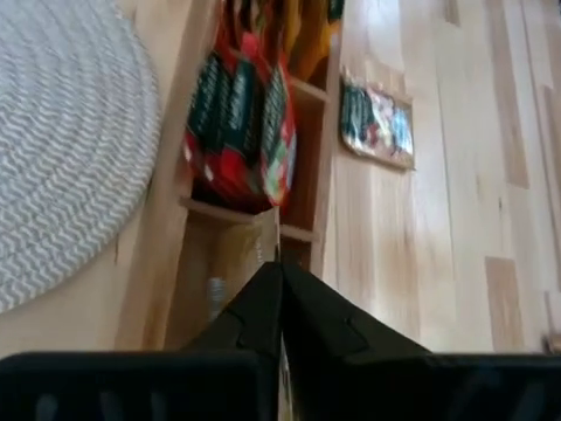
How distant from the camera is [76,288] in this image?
16.3cm

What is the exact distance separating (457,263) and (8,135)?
0.316 meters

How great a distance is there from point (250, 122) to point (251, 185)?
2.5cm

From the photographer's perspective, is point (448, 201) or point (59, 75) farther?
point (448, 201)

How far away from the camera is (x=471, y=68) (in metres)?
0.389

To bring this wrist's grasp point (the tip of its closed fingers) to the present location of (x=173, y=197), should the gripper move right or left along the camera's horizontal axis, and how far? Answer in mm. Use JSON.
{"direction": "left", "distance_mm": 44}

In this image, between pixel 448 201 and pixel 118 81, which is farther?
pixel 448 201

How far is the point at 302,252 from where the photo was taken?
0.182 m

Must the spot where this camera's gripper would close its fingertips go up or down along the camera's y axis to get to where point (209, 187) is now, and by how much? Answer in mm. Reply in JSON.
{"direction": "up", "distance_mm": 29}

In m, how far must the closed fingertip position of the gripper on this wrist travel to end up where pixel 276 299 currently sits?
0.031

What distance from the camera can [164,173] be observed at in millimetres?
180

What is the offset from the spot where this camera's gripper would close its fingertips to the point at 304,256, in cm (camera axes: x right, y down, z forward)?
(1.0, 0.2, 7.1)

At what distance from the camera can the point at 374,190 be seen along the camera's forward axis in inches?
11.10

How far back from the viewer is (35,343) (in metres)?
0.151

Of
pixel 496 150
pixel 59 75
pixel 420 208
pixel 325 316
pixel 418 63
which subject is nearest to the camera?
pixel 325 316

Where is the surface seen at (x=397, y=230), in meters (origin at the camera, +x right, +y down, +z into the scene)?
(0.086, 0.015, 0.287)

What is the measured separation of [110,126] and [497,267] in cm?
33.3

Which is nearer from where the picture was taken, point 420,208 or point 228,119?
point 228,119

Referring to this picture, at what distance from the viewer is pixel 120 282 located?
0.174 m

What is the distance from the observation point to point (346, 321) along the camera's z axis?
0.070 m

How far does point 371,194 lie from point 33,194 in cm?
21.2

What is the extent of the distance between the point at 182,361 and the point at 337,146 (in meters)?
0.247

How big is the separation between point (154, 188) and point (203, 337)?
137mm

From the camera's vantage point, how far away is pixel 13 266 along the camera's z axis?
14.6 centimetres

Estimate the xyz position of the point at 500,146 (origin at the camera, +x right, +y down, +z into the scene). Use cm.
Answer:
(21.5, -6.3, 39.0)

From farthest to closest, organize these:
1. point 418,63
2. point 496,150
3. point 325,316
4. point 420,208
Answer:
point 496,150 → point 418,63 → point 420,208 → point 325,316

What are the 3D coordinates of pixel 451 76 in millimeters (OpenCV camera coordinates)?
(158, -124, 366)
